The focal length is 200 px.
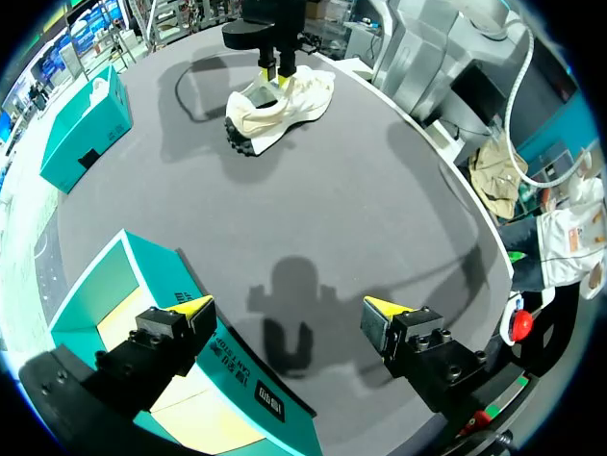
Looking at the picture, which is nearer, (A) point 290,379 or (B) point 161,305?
(B) point 161,305

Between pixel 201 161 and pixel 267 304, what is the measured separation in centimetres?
28.7

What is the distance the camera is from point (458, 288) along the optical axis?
33.2cm

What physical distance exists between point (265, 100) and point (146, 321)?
0.412m

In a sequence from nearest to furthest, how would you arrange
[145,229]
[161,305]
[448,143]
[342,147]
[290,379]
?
1. [161,305]
2. [290,379]
3. [145,229]
4. [342,147]
5. [448,143]

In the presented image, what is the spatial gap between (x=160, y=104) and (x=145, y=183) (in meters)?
0.268

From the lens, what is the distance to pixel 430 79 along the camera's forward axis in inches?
19.93

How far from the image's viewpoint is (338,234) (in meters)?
0.333

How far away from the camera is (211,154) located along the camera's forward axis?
1.140 feet

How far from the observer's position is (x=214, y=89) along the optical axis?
403 mm

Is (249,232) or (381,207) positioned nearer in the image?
(249,232)

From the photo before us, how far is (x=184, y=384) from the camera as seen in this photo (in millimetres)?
221

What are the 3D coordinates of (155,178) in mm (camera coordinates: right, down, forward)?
(-296, -99, 320)

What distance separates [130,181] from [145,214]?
106mm

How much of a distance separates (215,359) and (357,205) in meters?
0.318

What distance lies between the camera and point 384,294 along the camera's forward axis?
31.3cm

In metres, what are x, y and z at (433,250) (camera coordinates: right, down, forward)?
(0.261, 0.045, 0.347)

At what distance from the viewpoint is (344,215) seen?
34.4 cm

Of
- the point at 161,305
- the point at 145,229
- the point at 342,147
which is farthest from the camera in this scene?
the point at 342,147

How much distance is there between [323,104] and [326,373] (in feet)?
1.707

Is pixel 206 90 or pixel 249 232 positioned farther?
pixel 206 90

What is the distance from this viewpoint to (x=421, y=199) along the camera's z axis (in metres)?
0.376

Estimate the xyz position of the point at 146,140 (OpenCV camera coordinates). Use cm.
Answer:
(-36.9, -20.6, 34.2)
